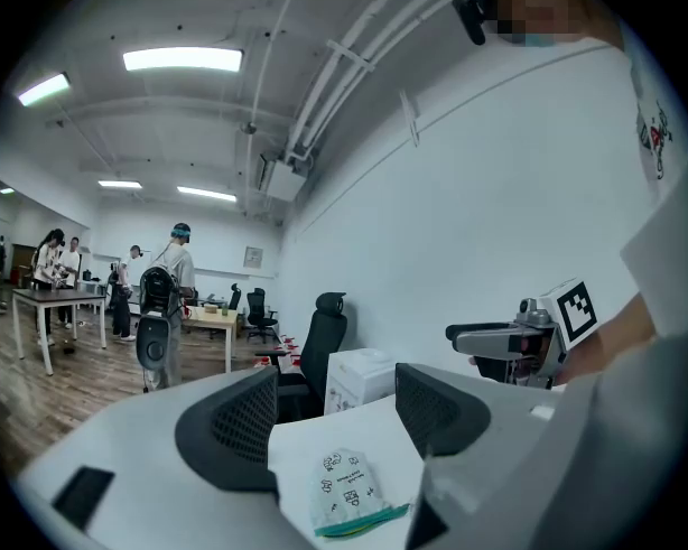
From the lens, the spot at (335, 331) is about 1.05 meters away.
From the camera, the spot at (235, 183) is more distant than the spot at (198, 359) by 1.29 meters.
The estimated depth of the spot at (201, 269) from the camera is 3.52 meters.
Measured from the camera, the farther of the spot at (433, 238) and the spot at (214, 333) is the spot at (214, 333).
In the real scene, the spot at (429, 314) and the spot at (433, 238) are separated by 0.36 meters, point to point.
